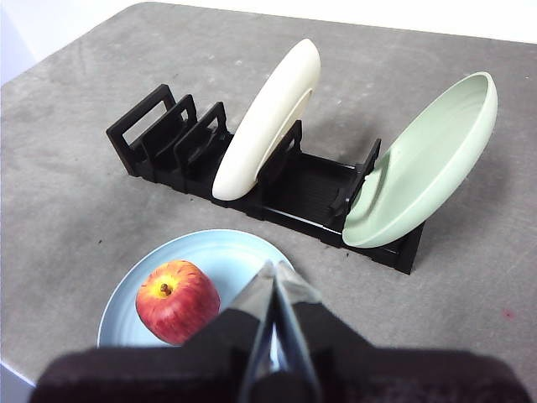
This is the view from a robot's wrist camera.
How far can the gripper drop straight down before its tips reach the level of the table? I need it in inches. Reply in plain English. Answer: The drop is 9.5 in.
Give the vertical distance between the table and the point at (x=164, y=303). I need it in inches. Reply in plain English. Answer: Its height is 2.7 in.
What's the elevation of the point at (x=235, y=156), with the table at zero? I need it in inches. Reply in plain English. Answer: Its height is 5.3 in.
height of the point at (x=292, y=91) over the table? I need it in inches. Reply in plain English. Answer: It's 6.6 in up.
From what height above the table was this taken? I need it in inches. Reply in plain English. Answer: It's 14.1 in up.
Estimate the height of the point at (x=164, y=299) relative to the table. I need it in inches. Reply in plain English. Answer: Its height is 2.6 in.
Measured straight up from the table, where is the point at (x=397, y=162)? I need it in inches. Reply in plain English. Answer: It's 1.5 in up.
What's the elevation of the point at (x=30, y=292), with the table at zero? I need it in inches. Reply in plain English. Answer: Its height is 0.0 in.
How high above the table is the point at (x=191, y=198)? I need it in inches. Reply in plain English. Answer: Its height is 0.0 in.
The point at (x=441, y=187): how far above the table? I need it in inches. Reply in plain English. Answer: It's 5.7 in up.
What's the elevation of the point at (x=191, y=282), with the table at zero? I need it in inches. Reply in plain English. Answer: Its height is 2.7 in.
